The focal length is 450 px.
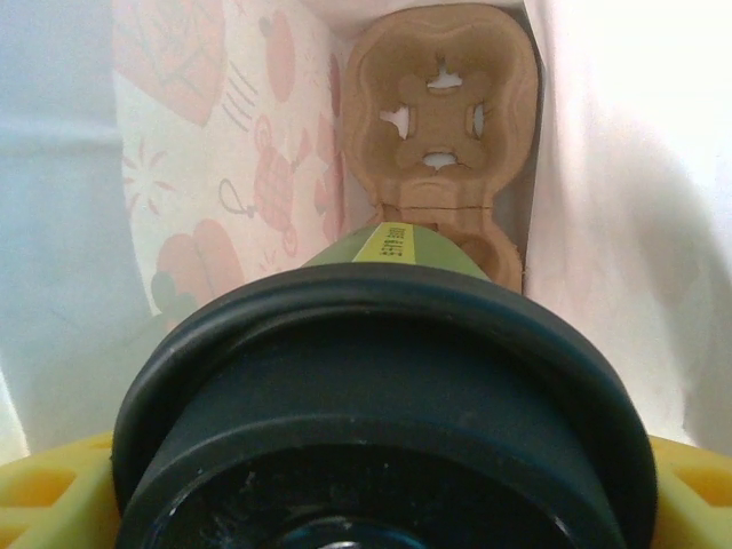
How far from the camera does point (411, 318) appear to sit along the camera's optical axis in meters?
0.059

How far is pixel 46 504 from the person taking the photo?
0.215 ft

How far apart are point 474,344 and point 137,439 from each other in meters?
0.055

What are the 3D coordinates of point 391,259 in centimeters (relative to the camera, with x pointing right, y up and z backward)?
(0.5, 0.4, -9.1)

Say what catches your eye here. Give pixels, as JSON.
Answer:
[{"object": "cardboard carrier", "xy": [440, 103]}]

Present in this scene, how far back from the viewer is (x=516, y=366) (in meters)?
0.061

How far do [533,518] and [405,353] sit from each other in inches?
1.00

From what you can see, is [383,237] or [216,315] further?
[383,237]

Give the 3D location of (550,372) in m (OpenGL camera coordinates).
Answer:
(0.025, -0.013, -0.061)

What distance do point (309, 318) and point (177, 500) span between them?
2.8 cm

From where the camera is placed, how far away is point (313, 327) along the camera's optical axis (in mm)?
61

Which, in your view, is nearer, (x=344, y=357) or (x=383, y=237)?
(x=344, y=357)

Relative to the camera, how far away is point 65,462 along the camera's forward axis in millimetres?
72

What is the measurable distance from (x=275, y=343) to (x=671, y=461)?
2.55 inches

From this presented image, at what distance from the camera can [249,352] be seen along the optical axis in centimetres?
6.2

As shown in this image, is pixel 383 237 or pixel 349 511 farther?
pixel 383 237

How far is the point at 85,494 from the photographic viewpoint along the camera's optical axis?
2.59 inches

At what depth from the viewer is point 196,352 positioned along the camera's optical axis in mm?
63
